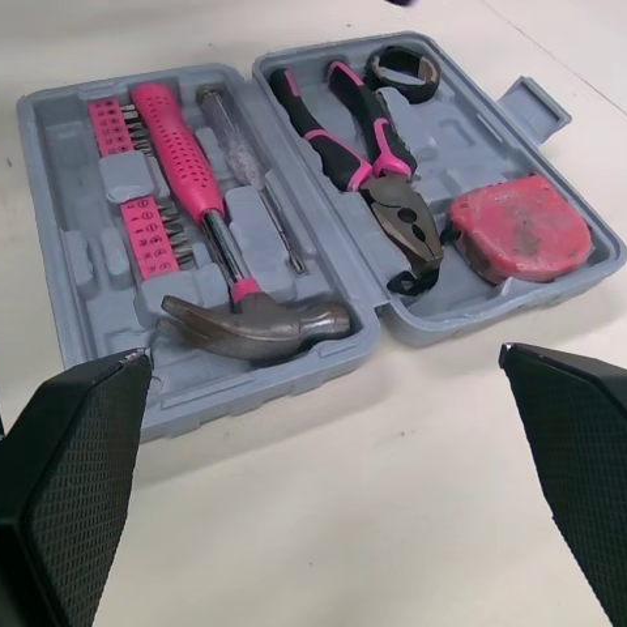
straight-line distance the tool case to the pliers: 0.06 m
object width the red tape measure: 0.06 m
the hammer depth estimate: 0.20 m
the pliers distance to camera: 0.27 m
